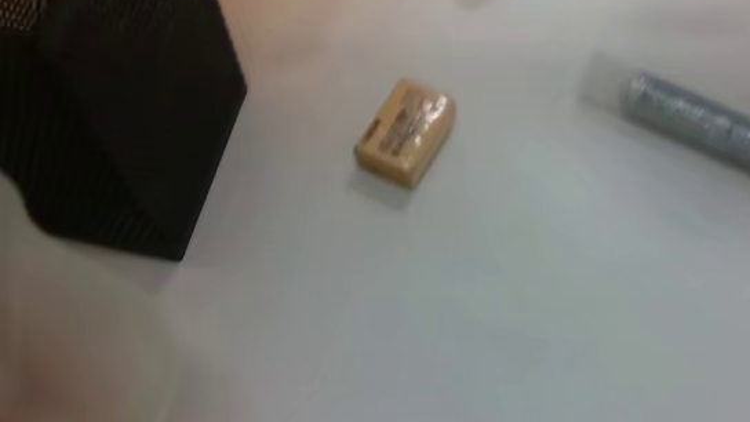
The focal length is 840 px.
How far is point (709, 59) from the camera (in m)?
0.30
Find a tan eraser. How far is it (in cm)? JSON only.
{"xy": [408, 130], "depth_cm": 28.0}
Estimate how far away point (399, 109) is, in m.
0.28
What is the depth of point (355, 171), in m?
0.29
